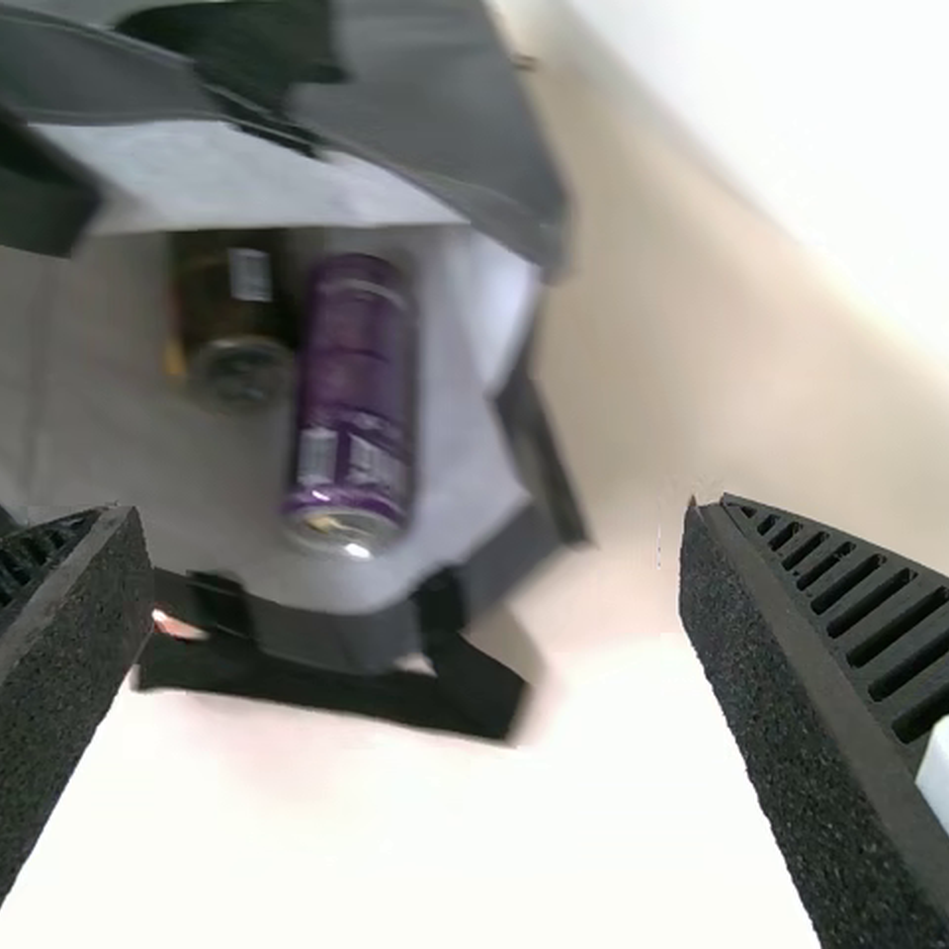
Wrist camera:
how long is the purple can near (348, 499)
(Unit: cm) around 15.4 cm
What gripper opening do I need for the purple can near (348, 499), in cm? around 5.6 cm
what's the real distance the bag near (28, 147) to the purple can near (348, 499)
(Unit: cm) around 18.4 cm
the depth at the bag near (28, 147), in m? around 0.206 m
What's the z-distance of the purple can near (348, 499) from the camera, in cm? around 34.7 cm
